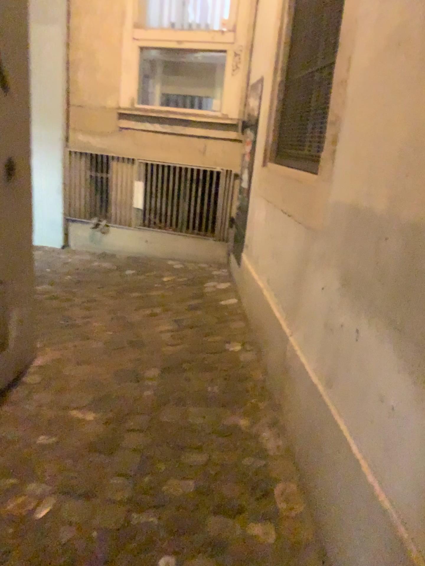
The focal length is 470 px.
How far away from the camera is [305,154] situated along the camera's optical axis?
6.63ft

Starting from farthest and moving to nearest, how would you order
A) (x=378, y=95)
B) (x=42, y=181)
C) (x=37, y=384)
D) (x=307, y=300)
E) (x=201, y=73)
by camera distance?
(x=42, y=181) → (x=201, y=73) → (x=37, y=384) → (x=307, y=300) → (x=378, y=95)

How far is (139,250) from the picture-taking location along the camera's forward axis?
4.08 meters

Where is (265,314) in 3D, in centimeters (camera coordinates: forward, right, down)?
(219, 25, 17)

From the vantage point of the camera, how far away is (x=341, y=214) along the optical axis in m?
1.37

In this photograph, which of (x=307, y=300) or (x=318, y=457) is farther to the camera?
(x=307, y=300)

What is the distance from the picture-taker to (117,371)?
85.7 inches

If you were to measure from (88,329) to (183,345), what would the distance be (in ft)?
1.79

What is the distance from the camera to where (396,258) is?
1.05 metres

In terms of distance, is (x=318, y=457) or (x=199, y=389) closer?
(x=318, y=457)

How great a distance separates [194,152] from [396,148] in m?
2.84

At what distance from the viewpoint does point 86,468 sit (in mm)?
1572

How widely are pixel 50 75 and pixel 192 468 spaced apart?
3571 mm

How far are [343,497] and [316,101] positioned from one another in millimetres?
1478

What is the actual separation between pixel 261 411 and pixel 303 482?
1.46 feet

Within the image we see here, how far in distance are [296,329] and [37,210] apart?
3.40 metres

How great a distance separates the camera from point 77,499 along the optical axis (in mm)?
1452

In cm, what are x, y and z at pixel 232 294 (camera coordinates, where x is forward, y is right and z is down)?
(321, 14, 12)

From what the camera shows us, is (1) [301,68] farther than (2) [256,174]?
No

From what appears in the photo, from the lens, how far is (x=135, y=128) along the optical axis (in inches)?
152

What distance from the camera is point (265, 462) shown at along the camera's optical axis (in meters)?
1.66

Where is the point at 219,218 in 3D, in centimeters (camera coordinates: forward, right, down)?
(385, 6, -48)

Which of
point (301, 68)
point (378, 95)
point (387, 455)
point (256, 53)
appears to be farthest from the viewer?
point (256, 53)
